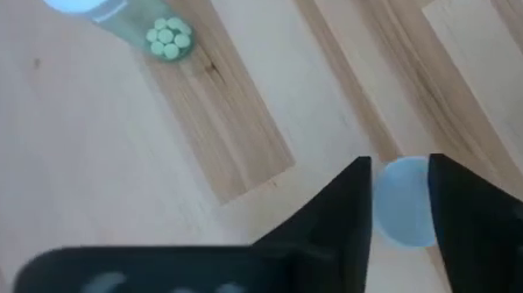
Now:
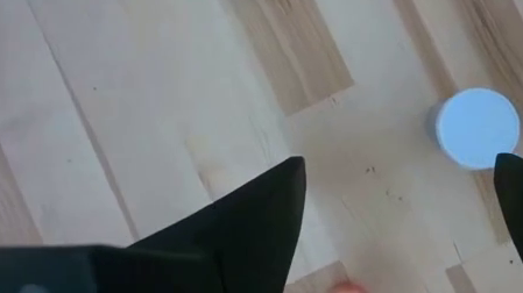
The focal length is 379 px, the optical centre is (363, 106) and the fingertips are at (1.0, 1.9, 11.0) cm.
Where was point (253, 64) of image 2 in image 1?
[183, 148]
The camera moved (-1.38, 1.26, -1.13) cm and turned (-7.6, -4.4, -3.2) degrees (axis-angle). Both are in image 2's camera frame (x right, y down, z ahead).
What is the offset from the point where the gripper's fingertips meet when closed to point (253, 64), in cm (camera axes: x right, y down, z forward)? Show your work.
In image 1: (183, 148)
Lens distortion: small
Without the rotation = (183, 148) rotated by (7.6, 4.4, 3.2) degrees = (218, 88)
Parallax in x = 218 - 253 = -35 px
Pixels from centre = 218 - 363 = -145 px
Depth = (focal length * move right - pixels from centre * move ahead) / parallax = (379 * (-1.38) - (-145) * (-1.13)) / (-35) = (-523.02 - 163.85) / (-35) = -686.87 / (-35) = 19.6 cm
Right of the camera = (x - centre x) * depth / focal length = (253 - 363) * 19.6 / 379 = -5.7 cm
Down from the camera = (y - centre y) * depth / focal length = (64 - 106) * 19.6 / 379 = -2.2 cm
From the fingertips = (right, down, depth) - fingertips = (-5.7, -2.2, 19.6) - (1.0, 1.9, 11.0) = (-6.7, -4.1, 8.6) cm
Between the fingers? no
